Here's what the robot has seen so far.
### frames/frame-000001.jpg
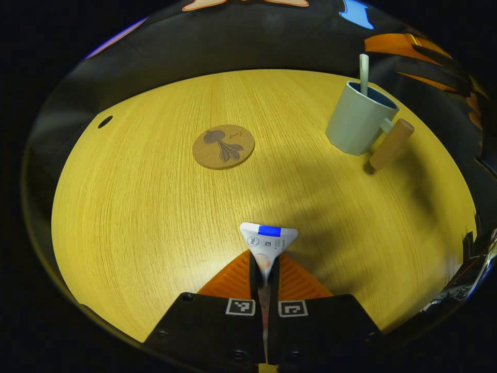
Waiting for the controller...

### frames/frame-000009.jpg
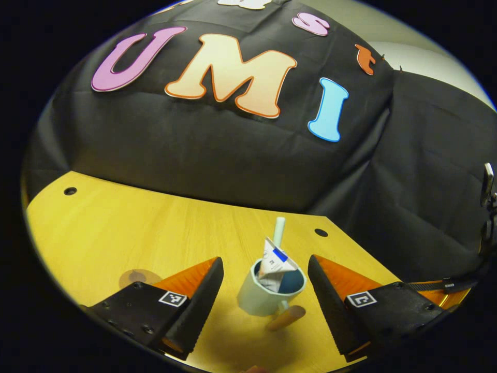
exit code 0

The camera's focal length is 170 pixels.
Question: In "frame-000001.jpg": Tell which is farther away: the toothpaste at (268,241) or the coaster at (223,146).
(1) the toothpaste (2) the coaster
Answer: (2) the coaster

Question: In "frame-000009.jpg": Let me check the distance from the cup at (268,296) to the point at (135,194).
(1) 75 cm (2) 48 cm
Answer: (2) 48 cm

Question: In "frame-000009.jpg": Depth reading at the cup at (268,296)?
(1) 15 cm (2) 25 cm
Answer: (1) 15 cm

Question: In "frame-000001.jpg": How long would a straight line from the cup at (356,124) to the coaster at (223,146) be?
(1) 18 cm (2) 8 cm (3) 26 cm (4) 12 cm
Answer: (1) 18 cm

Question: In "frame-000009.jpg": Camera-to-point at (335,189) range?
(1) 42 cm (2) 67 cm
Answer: (2) 67 cm

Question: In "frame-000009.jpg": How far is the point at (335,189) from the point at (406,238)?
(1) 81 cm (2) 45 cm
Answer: (2) 45 cm

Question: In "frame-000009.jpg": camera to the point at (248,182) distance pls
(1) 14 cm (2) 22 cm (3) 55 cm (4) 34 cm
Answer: (3) 55 cm

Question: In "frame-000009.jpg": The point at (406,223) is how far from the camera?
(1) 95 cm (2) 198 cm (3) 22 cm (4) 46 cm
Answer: (4) 46 cm

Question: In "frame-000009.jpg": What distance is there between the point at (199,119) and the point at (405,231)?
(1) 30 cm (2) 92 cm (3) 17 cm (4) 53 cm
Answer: (2) 92 cm

